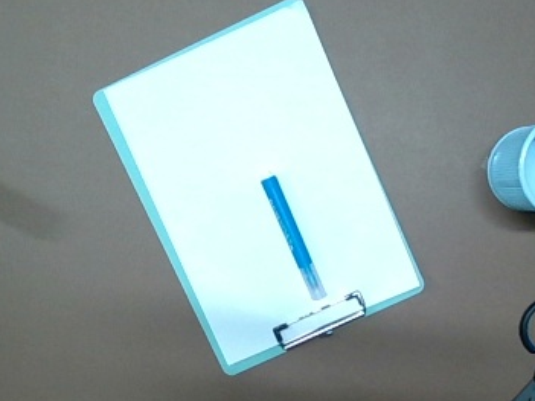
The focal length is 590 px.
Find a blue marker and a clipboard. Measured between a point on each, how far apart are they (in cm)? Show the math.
Blue marker: pixel (270, 183), depth ≈ 56.9 cm
Clipboard: pixel (240, 110), depth ≈ 57.0 cm
Difference in the image plane ≈ 7.7 cm
Depth difference = 57.0 - 56.9 = 0.1 cm
Distance = sqrt(difference in the image plane^2 + depth difference^2) = sqrt(7.7^2 + 0.1^2) = 7.7 cm
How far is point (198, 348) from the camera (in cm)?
60.4
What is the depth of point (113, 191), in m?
0.584
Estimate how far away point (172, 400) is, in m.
0.611
